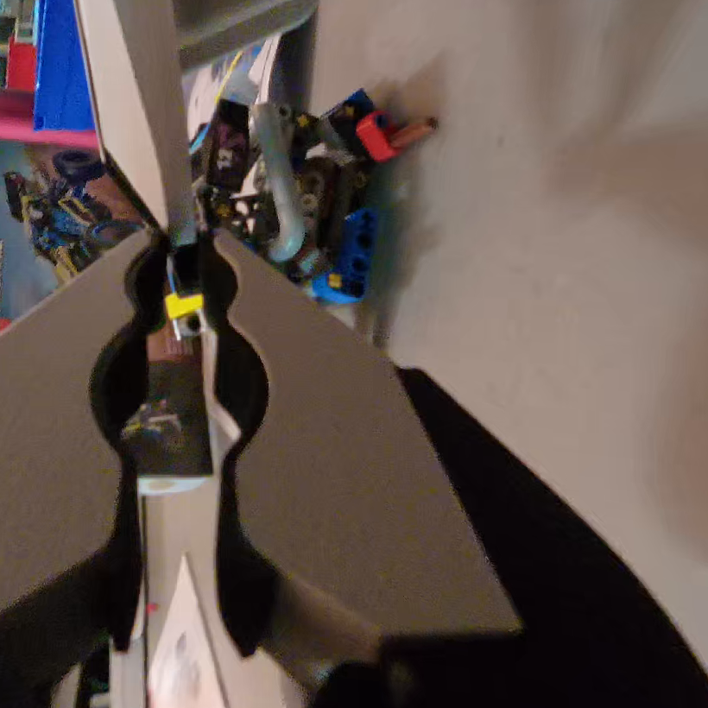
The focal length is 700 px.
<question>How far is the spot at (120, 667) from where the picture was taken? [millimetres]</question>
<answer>About 600 mm</answer>
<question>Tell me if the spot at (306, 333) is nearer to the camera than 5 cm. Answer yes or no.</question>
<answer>No</answer>
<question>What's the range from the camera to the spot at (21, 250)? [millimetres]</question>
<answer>About 395 mm</answer>
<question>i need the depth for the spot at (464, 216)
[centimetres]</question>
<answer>About 20.4 cm</answer>
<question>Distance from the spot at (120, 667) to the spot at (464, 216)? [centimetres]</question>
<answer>About 55.9 cm</answer>
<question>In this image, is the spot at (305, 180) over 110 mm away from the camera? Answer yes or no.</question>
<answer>Yes</answer>
